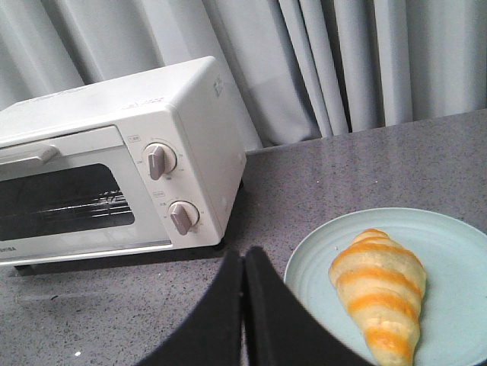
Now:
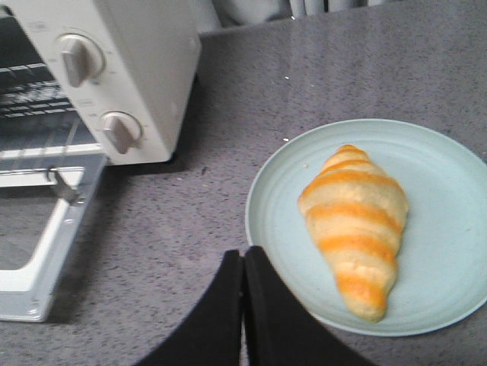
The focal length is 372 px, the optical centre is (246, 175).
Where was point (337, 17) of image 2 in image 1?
[359, 136]
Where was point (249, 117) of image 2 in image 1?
[286, 212]
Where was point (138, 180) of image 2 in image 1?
[192, 264]
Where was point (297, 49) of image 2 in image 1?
[326, 160]
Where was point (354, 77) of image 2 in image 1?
[376, 179]
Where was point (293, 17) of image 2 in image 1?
[322, 138]
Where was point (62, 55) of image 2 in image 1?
[148, 156]
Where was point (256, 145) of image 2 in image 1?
[292, 233]
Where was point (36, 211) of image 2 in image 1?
[107, 291]
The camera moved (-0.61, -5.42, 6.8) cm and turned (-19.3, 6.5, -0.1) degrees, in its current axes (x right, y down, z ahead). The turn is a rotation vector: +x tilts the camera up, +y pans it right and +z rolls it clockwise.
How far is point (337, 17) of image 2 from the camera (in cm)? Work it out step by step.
In image 1: (359, 136)
Lens distortion: small
Without the rotation = (359, 136) rotated by (19.3, -6.5, 0.1) degrees = (323, 3)
Disparity in x = 323 - 337 = -14 px
Pixels from centre = 323 - 246 = 77 px
Depth = (focal length * move right - pixels from centre * move ahead) / disparity = (372 * (-0.61) - 77 * 6.8) / (-14) = (-226.92 - 523.6) / (-14) = -750.52 / (-14) = 53.6 cm
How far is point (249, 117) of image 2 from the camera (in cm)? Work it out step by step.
In image 1: (286, 212)
Lens distortion: small
Without the rotation = (286, 212) rotated by (19.3, -6.5, 0.1) degrees = (244, 85)
Disparity in y = 85 - 117 = -32 px
Pixels from centre = 85 - 175 = -90 px
Depth = (focal length * move down - pixels from centre * move ahead) / disparity = (372 * (-5.42) - (-90) * 6.8) / (-32) = (-2016.24 - (-612)) / (-32) = -1404.24 / (-32) = 43.9 cm
